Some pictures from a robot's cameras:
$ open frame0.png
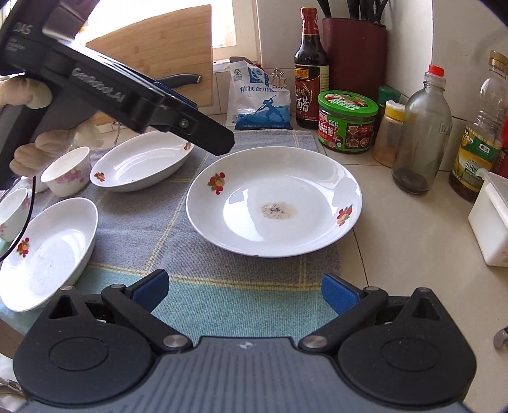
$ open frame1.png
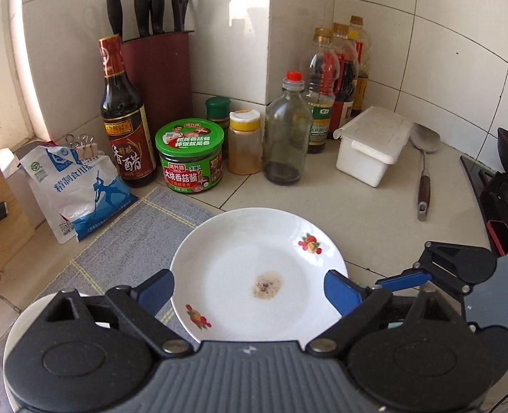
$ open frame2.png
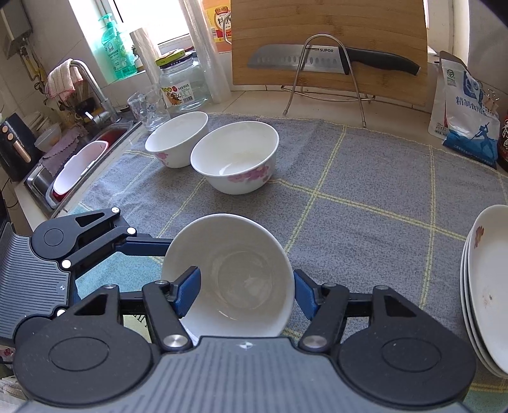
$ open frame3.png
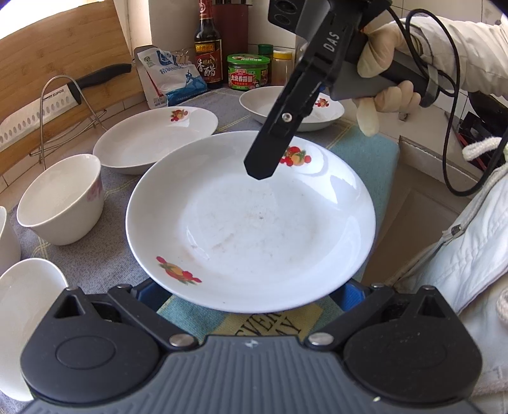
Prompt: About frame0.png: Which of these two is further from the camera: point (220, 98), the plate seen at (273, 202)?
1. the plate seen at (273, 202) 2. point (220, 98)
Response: 2.

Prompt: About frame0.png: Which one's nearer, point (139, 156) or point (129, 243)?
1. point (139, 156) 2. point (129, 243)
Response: 2.

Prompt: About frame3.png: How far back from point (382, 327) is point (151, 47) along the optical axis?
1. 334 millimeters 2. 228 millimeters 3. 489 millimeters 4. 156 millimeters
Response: 1.

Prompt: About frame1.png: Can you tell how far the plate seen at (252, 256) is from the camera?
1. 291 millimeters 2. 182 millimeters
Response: 1.

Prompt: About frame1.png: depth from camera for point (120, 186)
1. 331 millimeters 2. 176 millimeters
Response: 1.

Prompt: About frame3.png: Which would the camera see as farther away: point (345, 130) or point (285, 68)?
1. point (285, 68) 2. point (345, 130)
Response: 1.

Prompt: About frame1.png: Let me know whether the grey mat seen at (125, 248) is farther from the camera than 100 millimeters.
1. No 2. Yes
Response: 2.

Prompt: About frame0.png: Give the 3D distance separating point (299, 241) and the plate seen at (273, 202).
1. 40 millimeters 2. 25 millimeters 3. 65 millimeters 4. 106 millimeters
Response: 3.

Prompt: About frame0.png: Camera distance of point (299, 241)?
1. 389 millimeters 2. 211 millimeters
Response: 2.

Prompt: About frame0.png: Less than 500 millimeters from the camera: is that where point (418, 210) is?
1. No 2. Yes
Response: 2.

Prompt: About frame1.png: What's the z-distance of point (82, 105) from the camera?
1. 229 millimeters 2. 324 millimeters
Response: 2.

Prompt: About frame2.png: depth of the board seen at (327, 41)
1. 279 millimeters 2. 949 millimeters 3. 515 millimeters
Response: 1.

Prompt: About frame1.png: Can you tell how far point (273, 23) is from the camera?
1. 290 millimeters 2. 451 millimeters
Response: 1.

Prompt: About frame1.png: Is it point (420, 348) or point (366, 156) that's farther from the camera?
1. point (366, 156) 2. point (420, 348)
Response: 1.

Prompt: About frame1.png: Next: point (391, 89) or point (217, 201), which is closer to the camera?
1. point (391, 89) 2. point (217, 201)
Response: 2.

